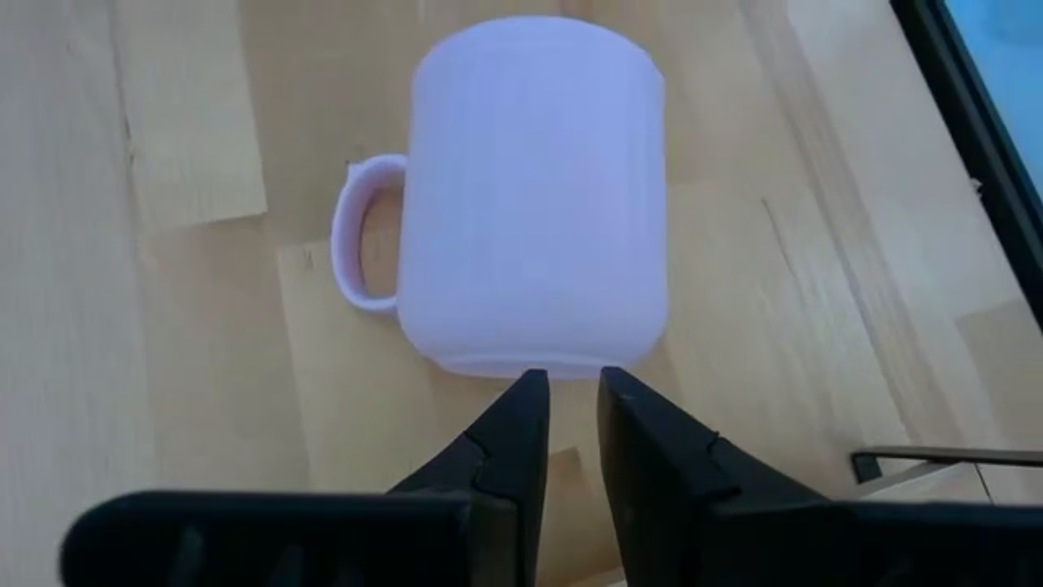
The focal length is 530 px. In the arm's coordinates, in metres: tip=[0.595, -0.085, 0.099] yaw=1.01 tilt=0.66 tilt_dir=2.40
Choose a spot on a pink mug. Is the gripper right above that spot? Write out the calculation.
Pink mug: at (530, 196)
Spot straight below the gripper: (520, 424)
Error right in the picture ≈ -0.007 m
Error up in the picture ≈ 0.051 m
Picture right, in the arm's axes = (cos(yaw), sin(yaw)) = (cos(1.01), sin(1.01)) = (0.532, 0.847)
Picture up, in the arm's axes = (-sin(yaw), cos(yaw)) = (-0.847, 0.532)
Move = error right × picture right + error up × picture up = -0.007 × (0.532, 0.847) + 0.051 × (-0.847, 0.532) = (-0.047, 0.021) m
New position = tip + move = (0.595, -0.085) + (-0.047, 0.021) = (0.548, -0.064) m
Distance to move = √((-0.047)² + 0.021²) = 0.051 m
Lined up (within 0.02 m)? 0.051 ≥ 0.02, so no
